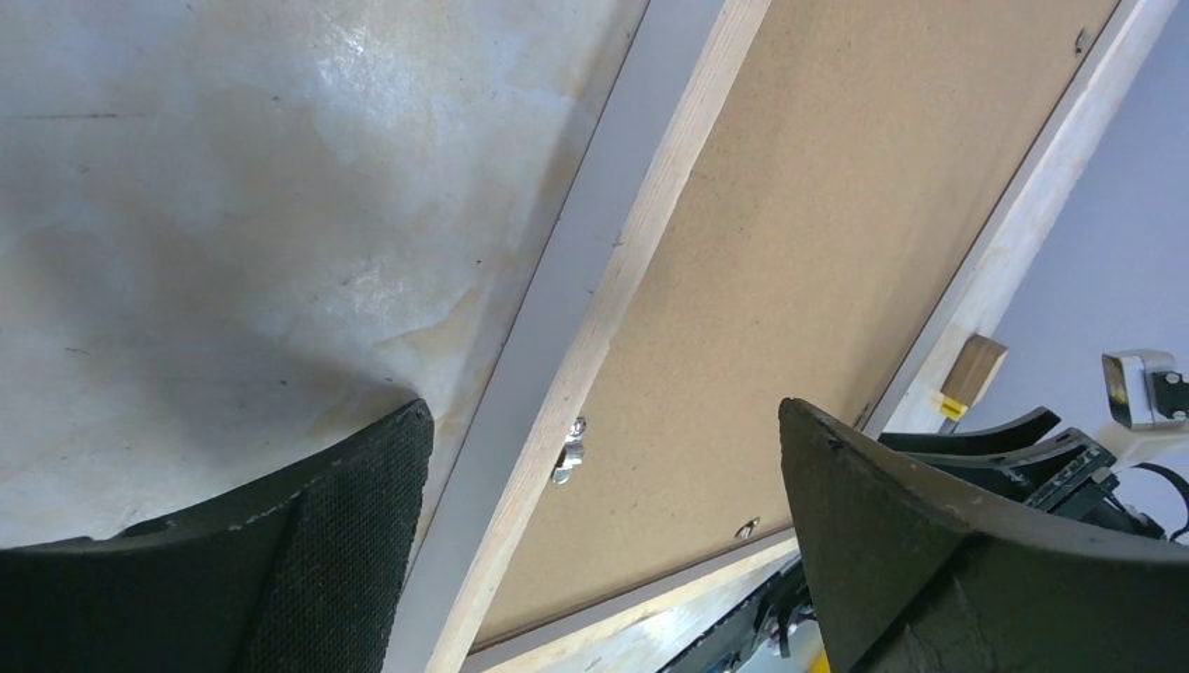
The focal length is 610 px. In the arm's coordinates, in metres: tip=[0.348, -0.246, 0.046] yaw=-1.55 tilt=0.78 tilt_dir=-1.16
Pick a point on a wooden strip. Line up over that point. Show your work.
Wooden strip: pixel (696, 34)
Spot straight below the gripper: (575, 393)
Error right in the picture ≈ 0.036 m
Error up in the picture ≈ 0.080 m
Picture right, in the arm's axes = (cos(yaw), sin(yaw)) = (cos(-1.55), sin(-1.55)) = (0.021, -1.000)
Picture up, in the arm's axes = (-sin(yaw), cos(yaw)) = (1.000, 0.021)
Move = error right × picture right + error up × picture up = 0.036 × (0.021, -1.000) + 0.080 × (1.000, 0.021) = (0.081, -0.034) m
New position = tip + move = (0.348, -0.246) + (0.081, -0.034) = (0.429, -0.280) m
Distance to move = √(0.081² + (-0.034)²) = 0.088 m
Lined up before the move (within 0.02 m)? 0.088 ≥ 0.02, so no
